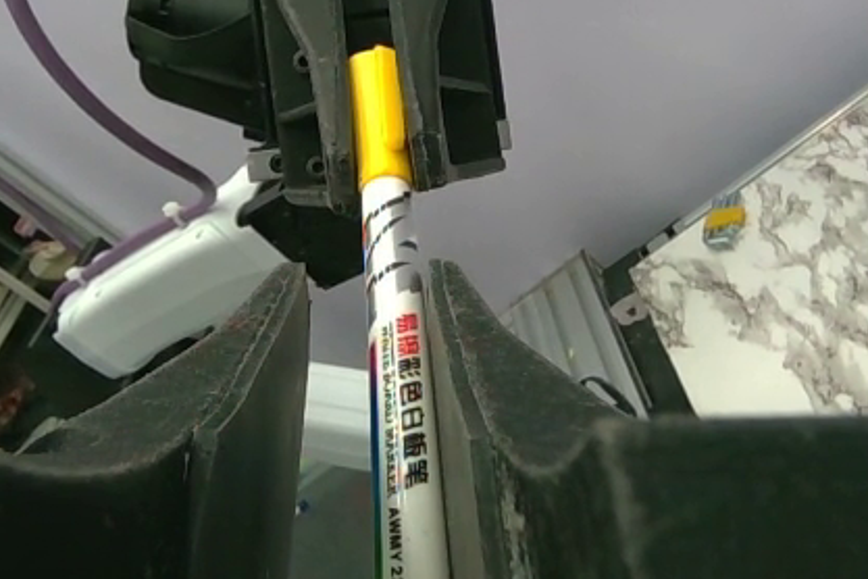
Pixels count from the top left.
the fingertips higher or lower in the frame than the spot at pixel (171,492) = higher
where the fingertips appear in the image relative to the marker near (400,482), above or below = above
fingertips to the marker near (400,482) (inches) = 1.7
